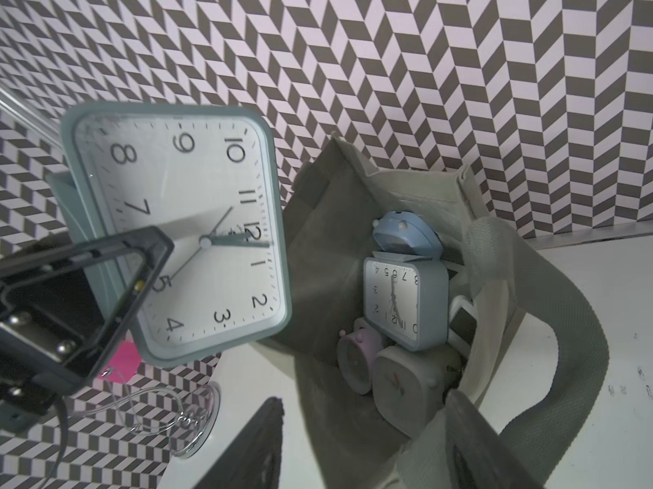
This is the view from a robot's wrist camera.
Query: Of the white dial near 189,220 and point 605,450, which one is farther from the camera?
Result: Point 605,450
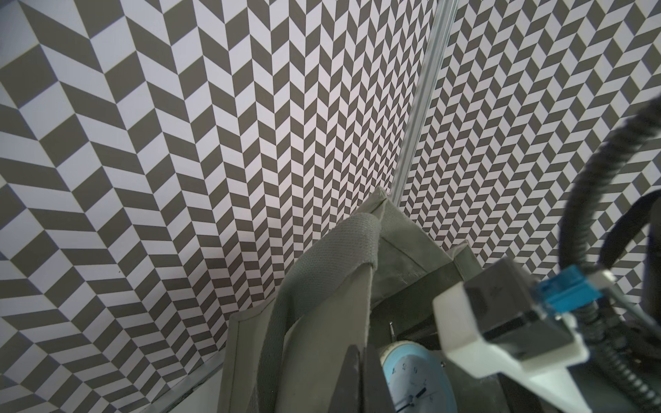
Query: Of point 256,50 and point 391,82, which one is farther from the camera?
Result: Point 391,82
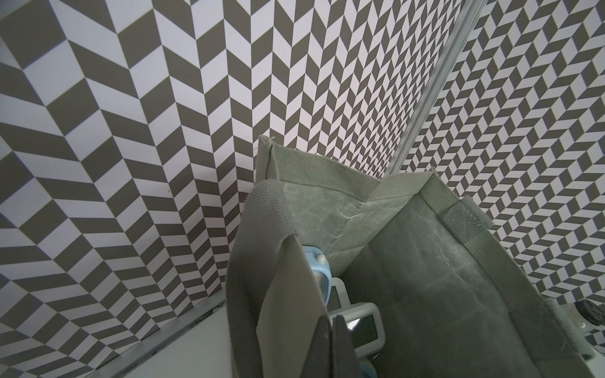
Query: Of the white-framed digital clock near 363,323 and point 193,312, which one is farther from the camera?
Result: Point 193,312
